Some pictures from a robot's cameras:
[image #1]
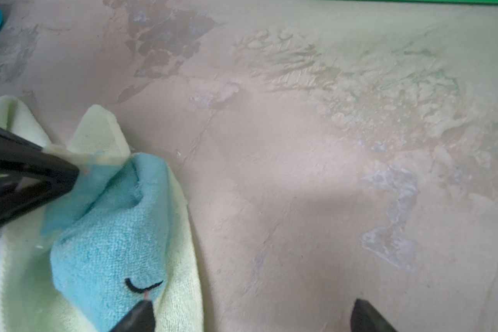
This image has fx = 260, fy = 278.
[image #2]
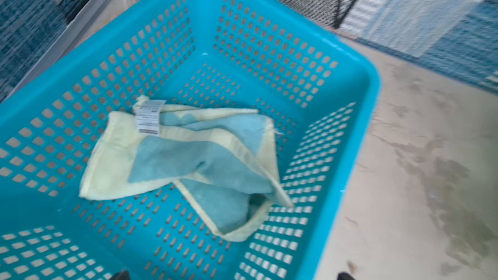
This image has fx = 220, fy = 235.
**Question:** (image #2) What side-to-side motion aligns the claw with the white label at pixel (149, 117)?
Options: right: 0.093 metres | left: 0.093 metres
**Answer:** left: 0.093 metres

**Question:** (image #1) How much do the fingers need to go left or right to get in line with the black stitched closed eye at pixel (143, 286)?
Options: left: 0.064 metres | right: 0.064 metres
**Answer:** left: 0.064 metres

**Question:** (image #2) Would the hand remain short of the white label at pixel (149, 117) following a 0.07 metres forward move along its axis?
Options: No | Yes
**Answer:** Yes

